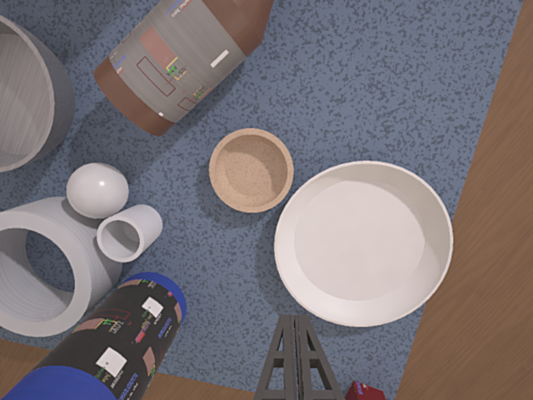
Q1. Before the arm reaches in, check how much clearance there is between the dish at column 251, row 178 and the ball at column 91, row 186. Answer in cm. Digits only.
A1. 6.5

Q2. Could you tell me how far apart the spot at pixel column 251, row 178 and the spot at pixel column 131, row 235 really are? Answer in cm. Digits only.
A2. 11.1

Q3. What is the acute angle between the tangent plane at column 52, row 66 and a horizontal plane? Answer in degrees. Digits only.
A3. 82

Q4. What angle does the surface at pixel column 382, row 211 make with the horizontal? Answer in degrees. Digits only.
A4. 0

